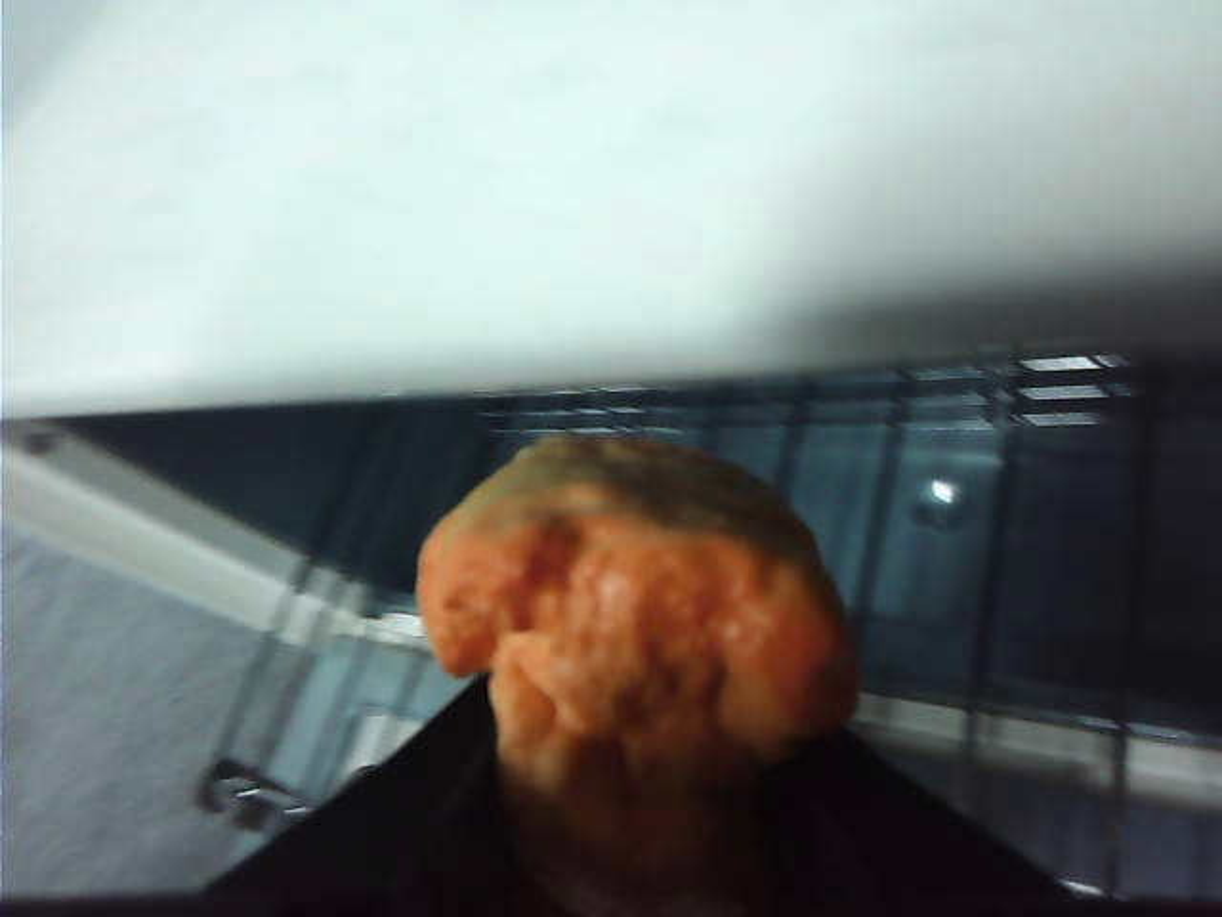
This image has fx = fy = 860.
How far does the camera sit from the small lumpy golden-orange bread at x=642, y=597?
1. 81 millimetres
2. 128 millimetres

1.

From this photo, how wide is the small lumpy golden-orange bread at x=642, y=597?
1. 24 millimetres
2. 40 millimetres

2.

